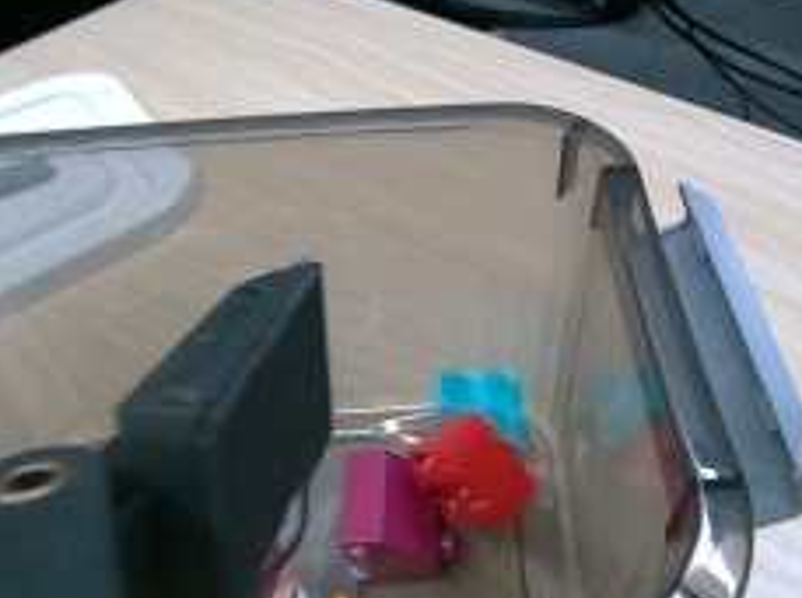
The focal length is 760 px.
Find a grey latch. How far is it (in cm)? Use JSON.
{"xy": [730, 344], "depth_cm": 17.6}
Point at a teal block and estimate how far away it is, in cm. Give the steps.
Position in the image: (485, 400)
Edges: (439, 407), (523, 407)
Size in the image = 523 − 439 = 84 px
Physical size ≈ 3.2 cm
Depth = focal length × physical size / size in the image = 760 × 3.2 / 84 = 29.0 cm
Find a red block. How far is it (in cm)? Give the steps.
Position in the image: (471, 473)
Edges: (430, 433), (517, 520)
Size in the image = √((517 − 430)² + (520 − 433)²) = 123 px
Physical size ≈ 4.2 cm
Depth = focal length × physical size / size in the image = 760 × 4.2 / 123 = 26.0 cm
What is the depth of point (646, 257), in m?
0.188
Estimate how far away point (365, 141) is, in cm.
23.2
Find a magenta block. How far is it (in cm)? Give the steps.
Position in the image: (390, 519)
Edges: (397, 452), (397, 578)
Size in the image = 578 − 452 = 126 px
Physical size ≈ 4.0 cm
Depth = focal length × physical size / size in the image = 760 × 4.0 / 126 = 24.1 cm
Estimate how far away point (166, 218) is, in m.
0.240
